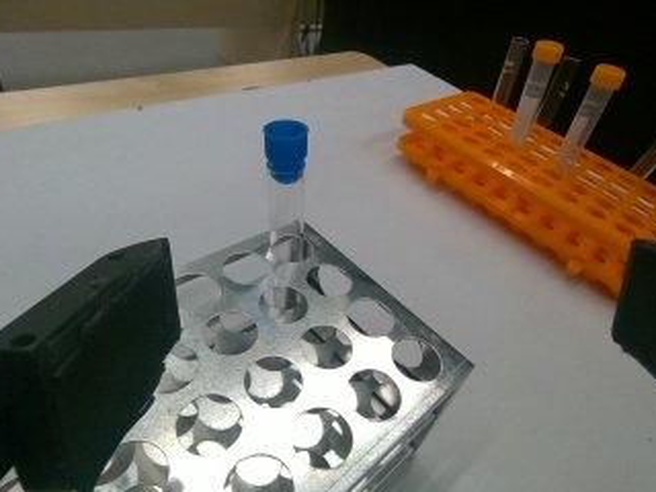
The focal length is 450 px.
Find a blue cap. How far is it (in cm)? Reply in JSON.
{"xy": [285, 132], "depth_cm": 16.1}
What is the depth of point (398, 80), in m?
0.582
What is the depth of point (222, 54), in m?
2.122
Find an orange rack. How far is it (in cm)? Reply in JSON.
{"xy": [583, 210], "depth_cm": 32.6}
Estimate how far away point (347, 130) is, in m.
0.448
